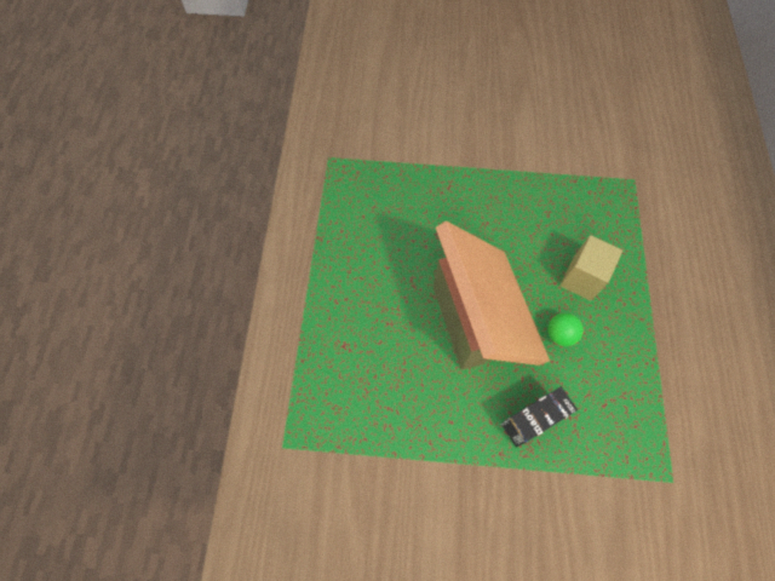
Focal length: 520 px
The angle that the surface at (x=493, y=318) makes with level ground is 52 degrees.
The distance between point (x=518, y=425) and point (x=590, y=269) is 21 centimetres.
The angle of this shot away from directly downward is 23 degrees.
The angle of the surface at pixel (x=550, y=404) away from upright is 90 degrees.
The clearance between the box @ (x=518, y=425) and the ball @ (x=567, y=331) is 6 centimetres.
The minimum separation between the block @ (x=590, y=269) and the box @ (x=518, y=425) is 14 centimetres.
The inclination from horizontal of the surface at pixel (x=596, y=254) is 0 degrees.
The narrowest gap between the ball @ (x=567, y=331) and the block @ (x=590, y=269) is 4 centimetres.
